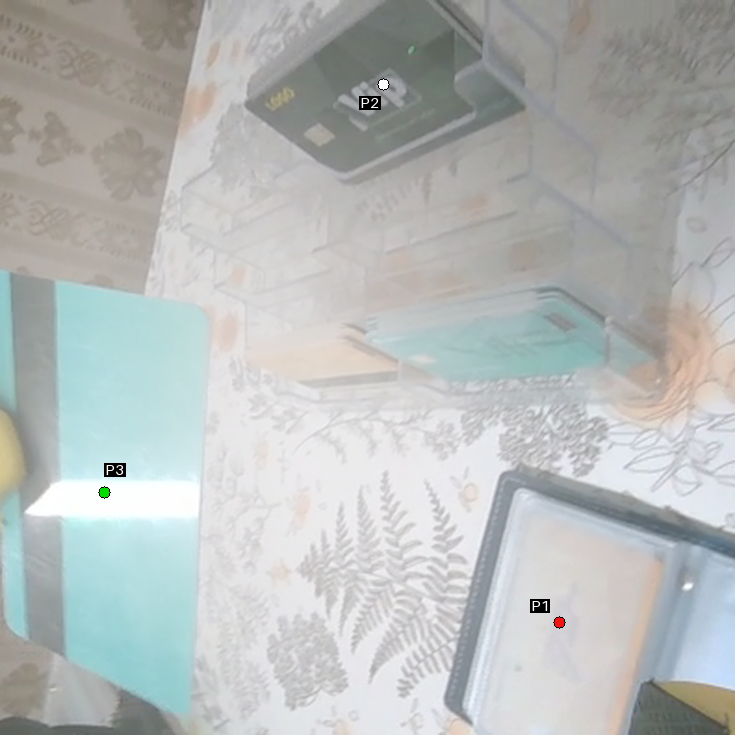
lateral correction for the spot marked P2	Right.
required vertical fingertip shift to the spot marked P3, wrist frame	Up 3 mm.
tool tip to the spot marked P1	191 mm.
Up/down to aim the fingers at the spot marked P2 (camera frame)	Up.
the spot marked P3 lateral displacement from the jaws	Left 33 mm.
